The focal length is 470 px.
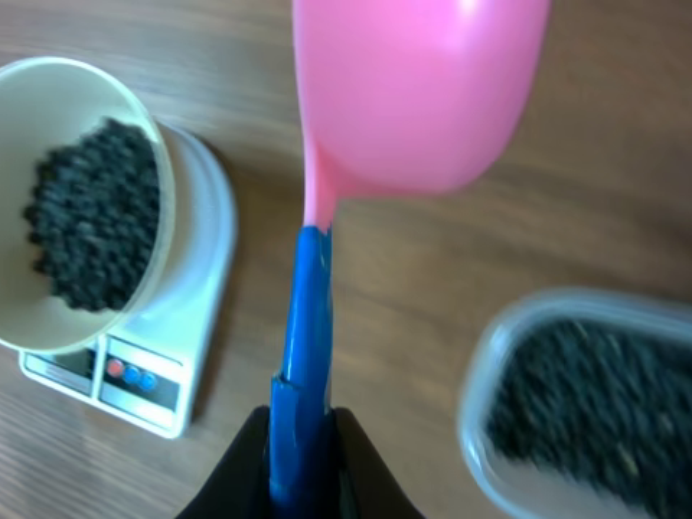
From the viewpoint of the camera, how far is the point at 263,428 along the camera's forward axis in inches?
3.11

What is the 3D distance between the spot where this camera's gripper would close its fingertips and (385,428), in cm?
24.2

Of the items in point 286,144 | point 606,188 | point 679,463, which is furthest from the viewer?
point 286,144

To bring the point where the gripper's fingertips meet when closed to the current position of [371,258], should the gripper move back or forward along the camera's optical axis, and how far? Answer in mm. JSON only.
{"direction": "forward", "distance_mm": 226}

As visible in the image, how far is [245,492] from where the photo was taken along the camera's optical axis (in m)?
0.061

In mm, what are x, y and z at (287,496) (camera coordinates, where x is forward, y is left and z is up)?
(69, 9, -35)

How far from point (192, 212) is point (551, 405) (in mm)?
236

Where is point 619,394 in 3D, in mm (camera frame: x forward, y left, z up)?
(264, -147, -73)

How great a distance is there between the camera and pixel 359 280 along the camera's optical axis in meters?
0.322

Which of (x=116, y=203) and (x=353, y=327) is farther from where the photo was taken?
(x=353, y=327)

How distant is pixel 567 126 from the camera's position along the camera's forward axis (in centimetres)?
29.9

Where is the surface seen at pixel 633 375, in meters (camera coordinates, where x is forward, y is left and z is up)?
(0.261, -0.152, -0.062)

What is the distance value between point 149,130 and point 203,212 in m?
0.073

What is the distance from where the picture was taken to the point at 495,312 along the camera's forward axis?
0.308 m

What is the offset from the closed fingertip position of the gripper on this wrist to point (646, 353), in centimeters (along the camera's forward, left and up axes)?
(16.2, -16.4, -1.4)

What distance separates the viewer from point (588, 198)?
0.298 meters

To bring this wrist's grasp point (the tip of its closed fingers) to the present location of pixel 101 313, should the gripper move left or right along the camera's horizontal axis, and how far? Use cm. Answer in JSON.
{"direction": "left", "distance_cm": 15.4}

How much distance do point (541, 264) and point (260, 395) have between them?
8.27 inches

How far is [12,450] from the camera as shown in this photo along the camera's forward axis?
375 millimetres

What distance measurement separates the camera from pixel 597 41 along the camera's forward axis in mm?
296

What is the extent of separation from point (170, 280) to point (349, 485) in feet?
0.800

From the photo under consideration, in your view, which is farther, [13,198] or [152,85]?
[152,85]

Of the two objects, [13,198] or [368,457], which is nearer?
[368,457]

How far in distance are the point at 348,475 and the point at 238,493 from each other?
0.016m

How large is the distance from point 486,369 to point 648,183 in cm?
15.8

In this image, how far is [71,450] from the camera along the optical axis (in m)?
0.365

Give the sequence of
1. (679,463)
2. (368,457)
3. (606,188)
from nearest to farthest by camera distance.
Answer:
1. (368,457)
2. (679,463)
3. (606,188)
